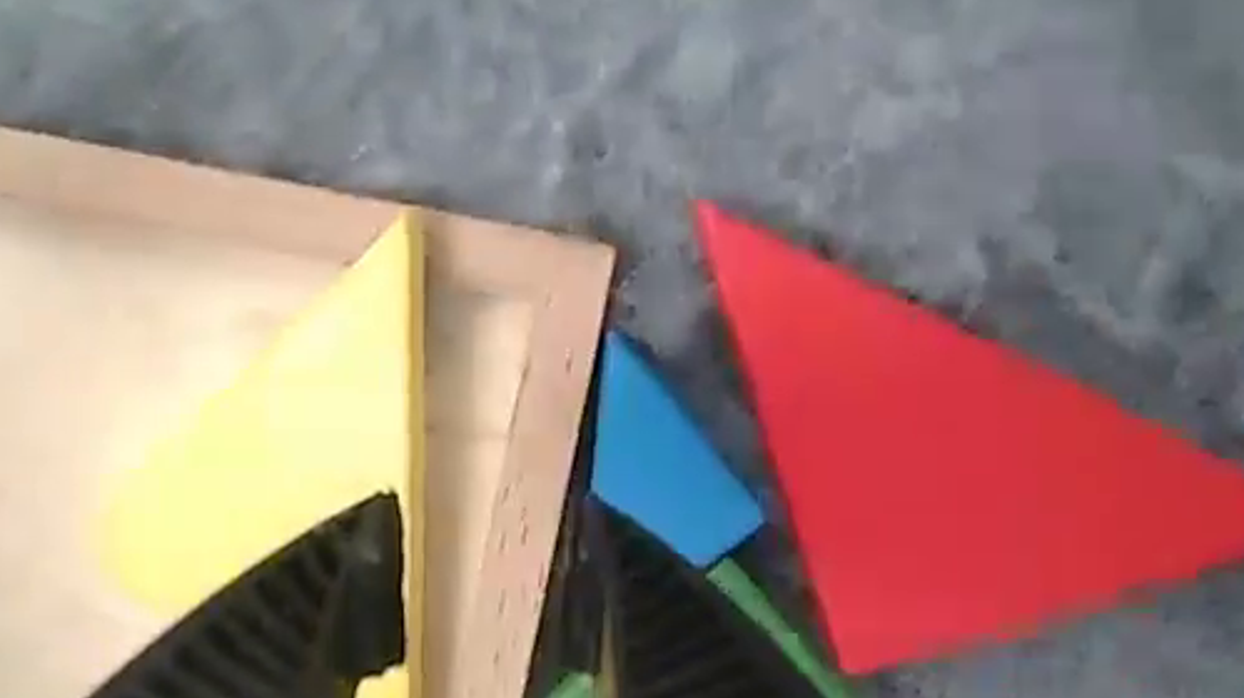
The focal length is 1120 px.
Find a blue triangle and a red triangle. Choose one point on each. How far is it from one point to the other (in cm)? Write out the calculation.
Blue triangle: pixel (659, 472), depth ≈ 15.8 cm
Red triangle: pixel (973, 497), depth ≈ 15.0 cm
Offset across the image ≈ 4.1 cm
Depth offset = 15.8 − 15.0 = 0.8 cm
Straight-line distance = √(offset across the image² + depth offset²) = √(4.1² + 0.8²) = 4.2 cm
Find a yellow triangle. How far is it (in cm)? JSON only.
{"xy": [315, 430], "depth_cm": 16.1}
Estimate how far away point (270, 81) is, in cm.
16.2
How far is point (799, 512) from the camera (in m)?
0.153
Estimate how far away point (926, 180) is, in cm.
15.5
